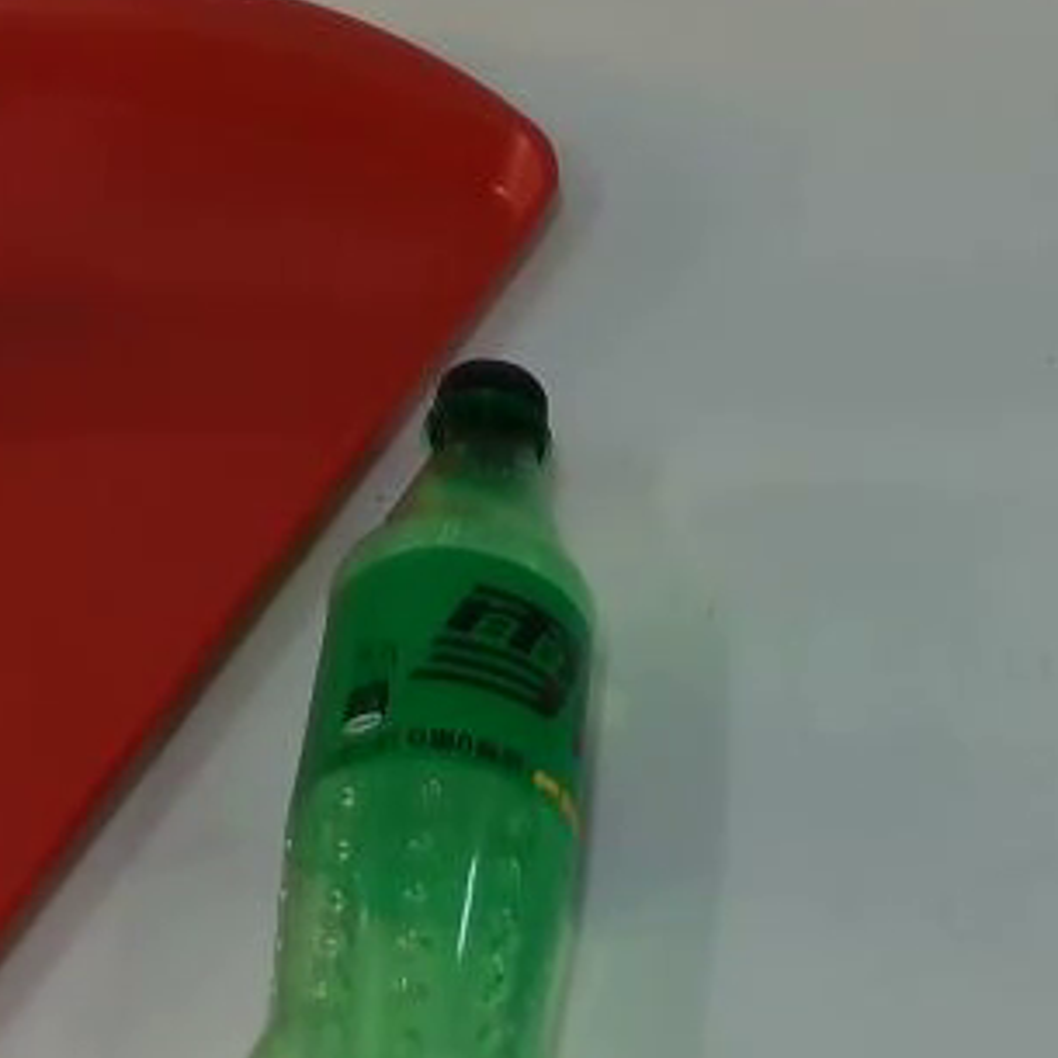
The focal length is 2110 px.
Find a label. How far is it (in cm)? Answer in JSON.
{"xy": [456, 657], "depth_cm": 44.9}
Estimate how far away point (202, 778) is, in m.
0.51
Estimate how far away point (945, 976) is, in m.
0.46
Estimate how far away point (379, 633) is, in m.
0.46
